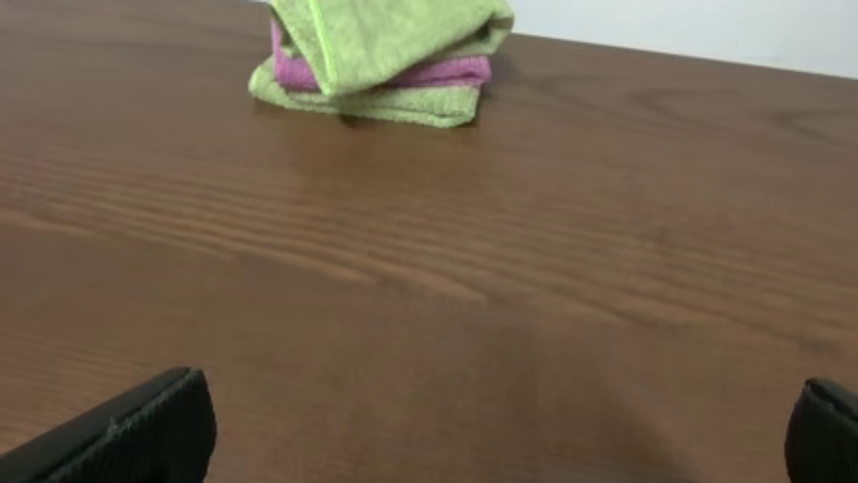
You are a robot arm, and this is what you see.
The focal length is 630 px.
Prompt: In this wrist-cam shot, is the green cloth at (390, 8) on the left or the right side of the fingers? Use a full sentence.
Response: The green cloth at (390, 8) lies to the gripper's left.

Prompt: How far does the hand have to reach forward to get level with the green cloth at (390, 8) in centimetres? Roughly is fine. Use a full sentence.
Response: Only counting the approach direction, the green cloth at (390, 8) is forward of the fingertip plane by 39 cm.

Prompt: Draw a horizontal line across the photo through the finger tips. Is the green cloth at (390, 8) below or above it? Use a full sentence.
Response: The green cloth at (390, 8) appears above the finger tips in the photo.

